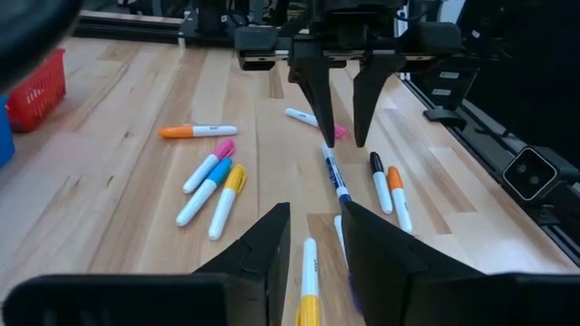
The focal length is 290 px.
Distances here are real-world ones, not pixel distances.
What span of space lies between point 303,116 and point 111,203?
242mm

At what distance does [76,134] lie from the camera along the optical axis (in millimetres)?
320

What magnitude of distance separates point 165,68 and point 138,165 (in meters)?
0.254

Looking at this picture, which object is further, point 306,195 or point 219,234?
point 306,195

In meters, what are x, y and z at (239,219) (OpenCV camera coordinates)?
(-0.045, 0.046, 0.253)

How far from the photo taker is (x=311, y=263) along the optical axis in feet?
0.711

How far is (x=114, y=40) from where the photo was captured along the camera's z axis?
0.555 metres

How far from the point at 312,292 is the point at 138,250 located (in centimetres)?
13.3

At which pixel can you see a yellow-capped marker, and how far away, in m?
(310, 285), 0.202 m

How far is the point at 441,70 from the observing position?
66.0 cm

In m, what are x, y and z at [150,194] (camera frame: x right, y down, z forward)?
(-0.127, 0.026, 0.264)

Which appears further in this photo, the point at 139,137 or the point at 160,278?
the point at 139,137

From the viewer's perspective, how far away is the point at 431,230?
268 millimetres

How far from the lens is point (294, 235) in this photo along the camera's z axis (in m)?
0.246

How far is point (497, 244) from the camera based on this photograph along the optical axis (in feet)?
0.864

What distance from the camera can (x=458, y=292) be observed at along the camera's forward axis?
4.5cm

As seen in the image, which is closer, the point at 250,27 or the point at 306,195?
the point at 250,27

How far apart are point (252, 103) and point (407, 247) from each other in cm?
37.3
